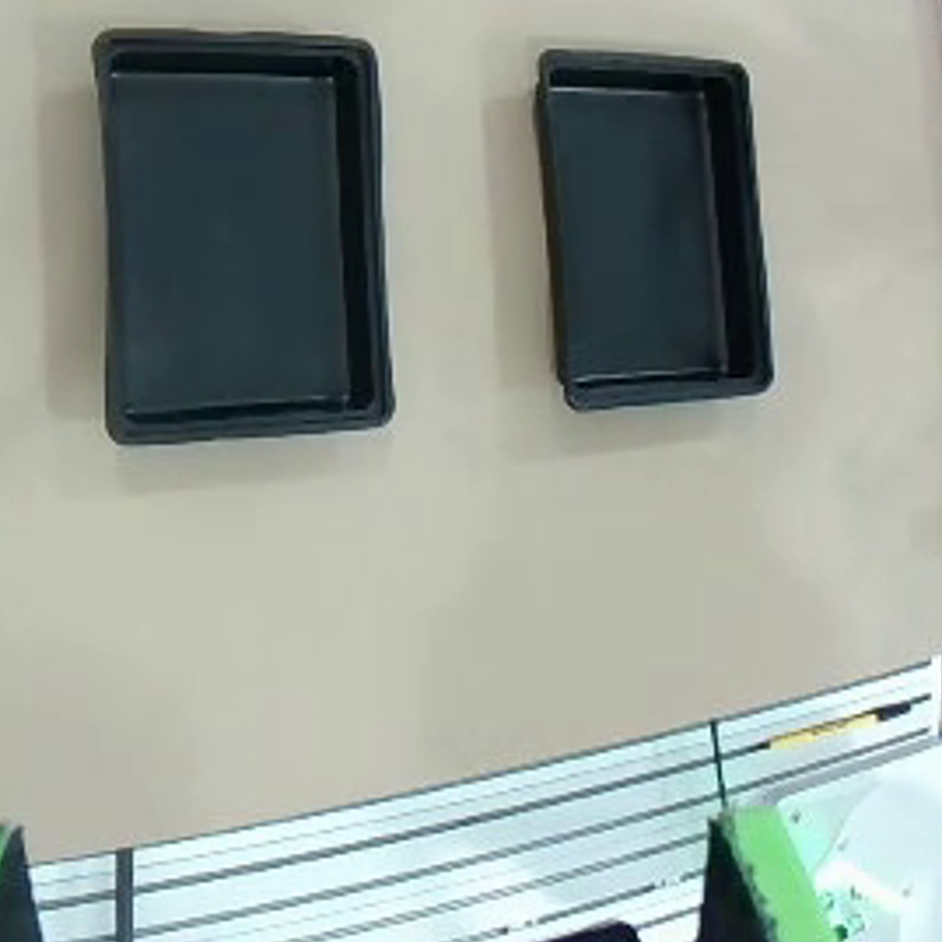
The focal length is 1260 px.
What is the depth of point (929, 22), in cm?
76.5
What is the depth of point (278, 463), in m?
0.620
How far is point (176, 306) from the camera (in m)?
0.593
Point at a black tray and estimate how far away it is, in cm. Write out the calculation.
Location: (239, 134)
Edge pixels: (111, 238), (381, 230)
Apparent size = √((381 - 111)² + (238 - 230)²) = 270 px
Actual size ≈ 13.0 cm
Distance = focal length · actual size / apparent size = 1260 · 13.0 / 270 = 60.7 cm
